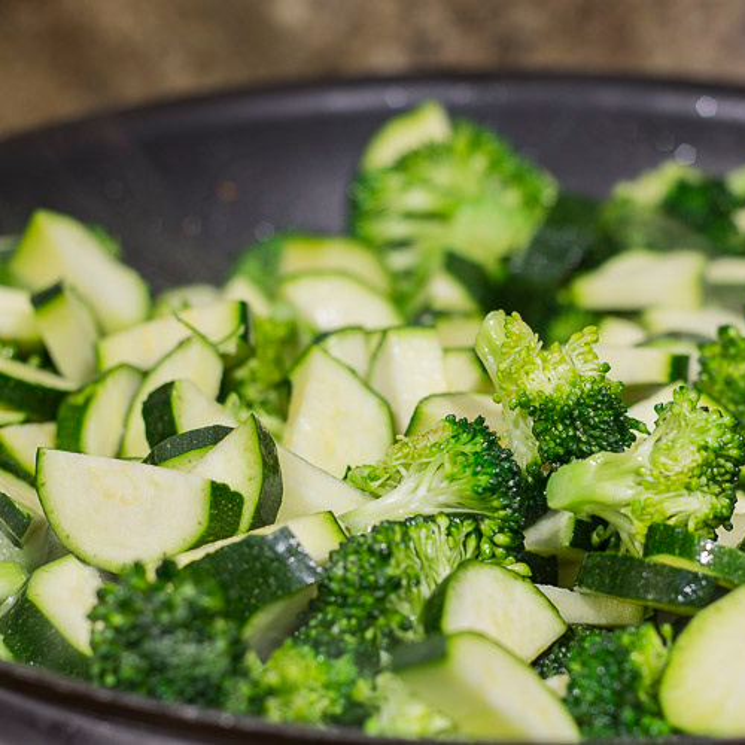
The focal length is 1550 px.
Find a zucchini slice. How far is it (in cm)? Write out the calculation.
Location: (131, 508)
Opposite edges: (39, 496), (239, 522)
Size in pixels = √((239 - 39)² + (522 - 496)²) = 202 px
Actual size ≈ 3.8 cm
Depth = focal length · actual size / size in pixels = 1550 · 3.8 / 202 = 29.2 cm
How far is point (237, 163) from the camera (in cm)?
47.4
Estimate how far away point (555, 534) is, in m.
0.301
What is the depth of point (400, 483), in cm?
30.4
